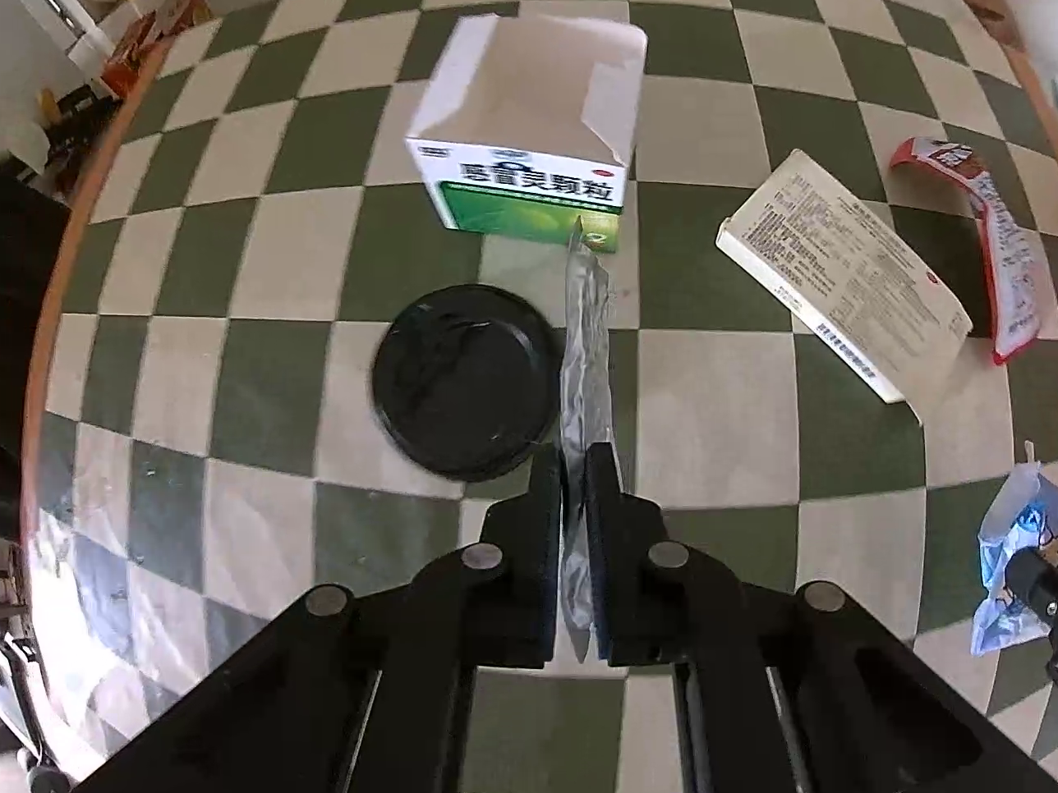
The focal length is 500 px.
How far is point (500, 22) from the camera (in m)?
0.190
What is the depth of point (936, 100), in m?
0.271
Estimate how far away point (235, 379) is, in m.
0.228
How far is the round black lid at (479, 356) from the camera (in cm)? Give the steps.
Actual size: about 8.5 cm
Opposite edges: (423, 469), (511, 293)
Size in pixels = sqrt((511 - 423)^2 + (469 - 293)^2) = 197 px
Distance = focal length * actual size / size in pixels = 500 * 8.5 / 197 = 21.6 cm
